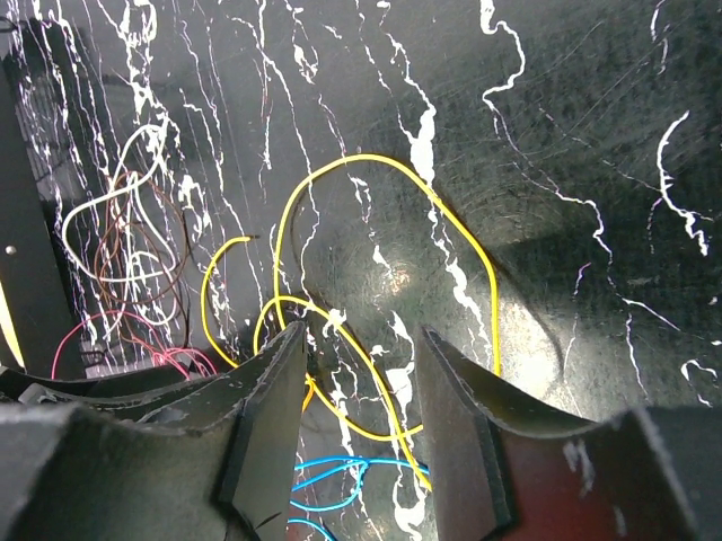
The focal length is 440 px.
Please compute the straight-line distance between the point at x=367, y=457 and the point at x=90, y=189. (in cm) 36.5 centimeters
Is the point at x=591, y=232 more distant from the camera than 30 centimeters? No
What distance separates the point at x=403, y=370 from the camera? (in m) 0.208 meters
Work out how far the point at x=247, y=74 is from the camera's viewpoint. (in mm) 237 millimeters
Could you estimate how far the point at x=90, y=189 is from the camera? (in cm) 41.6 centimeters
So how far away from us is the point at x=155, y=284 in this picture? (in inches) 14.4 inches
